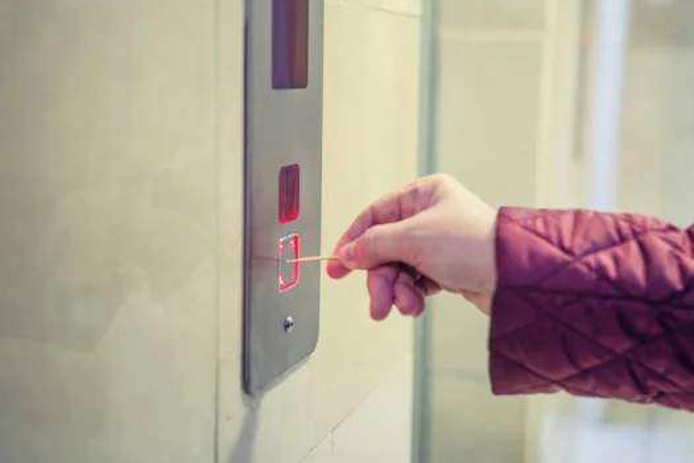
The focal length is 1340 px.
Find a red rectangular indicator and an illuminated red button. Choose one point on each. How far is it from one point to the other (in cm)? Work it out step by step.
Red rectangular indicator: pixel (288, 194), depth ≈ 101.2 cm
Illuminated red button: pixel (284, 264), depth ≈ 101.4 cm
Gap across the image ≈ 5.3 cm
Depth gap = 101.4 − 101.2 = 0.2 cm
Straight-line distance = √(gap across the image² + depth gap²) = √(5.3² + 0.2²) = 5.3 cm
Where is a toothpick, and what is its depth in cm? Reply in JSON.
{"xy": [313, 259], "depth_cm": 101.8}
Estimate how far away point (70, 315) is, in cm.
78.5
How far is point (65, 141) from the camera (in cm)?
77.1
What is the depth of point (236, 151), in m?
0.931
